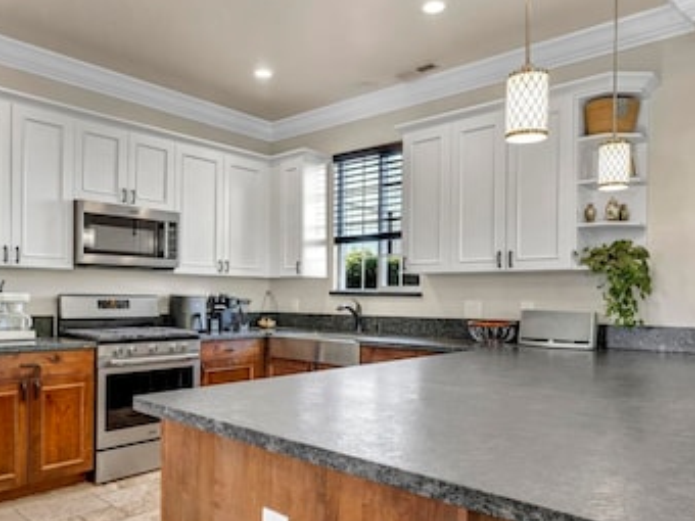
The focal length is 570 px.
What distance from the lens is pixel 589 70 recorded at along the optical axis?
3.70 metres

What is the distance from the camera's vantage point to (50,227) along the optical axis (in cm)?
362

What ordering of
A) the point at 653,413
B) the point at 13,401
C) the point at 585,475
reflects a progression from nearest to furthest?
the point at 585,475 < the point at 653,413 < the point at 13,401

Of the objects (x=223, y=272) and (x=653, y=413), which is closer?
(x=653, y=413)

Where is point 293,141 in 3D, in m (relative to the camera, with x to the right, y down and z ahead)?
(-0.51, -1.06, 5.32)

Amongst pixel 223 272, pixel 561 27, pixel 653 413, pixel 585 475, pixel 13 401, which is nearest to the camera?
pixel 585 475

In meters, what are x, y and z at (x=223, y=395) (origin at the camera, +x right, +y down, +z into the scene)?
(-0.34, 0.37, 1.51)

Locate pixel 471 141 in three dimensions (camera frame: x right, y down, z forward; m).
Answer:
(0.79, -0.75, 3.86)

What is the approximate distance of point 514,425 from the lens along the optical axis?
127 cm

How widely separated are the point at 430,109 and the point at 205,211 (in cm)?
189

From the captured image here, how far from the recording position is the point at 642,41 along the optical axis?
11.5 ft

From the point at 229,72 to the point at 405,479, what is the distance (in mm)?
3784

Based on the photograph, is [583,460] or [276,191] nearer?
[583,460]

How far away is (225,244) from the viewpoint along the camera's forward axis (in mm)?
4701

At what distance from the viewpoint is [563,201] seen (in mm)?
3446

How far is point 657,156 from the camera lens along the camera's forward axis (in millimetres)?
3391

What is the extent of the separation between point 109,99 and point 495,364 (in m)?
3.36

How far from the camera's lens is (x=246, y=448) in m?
1.28

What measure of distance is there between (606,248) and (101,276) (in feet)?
10.9

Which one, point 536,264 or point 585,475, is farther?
point 536,264

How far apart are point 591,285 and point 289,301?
2591 mm

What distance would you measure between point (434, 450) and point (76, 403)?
2939 mm

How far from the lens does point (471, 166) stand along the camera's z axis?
3.85 meters
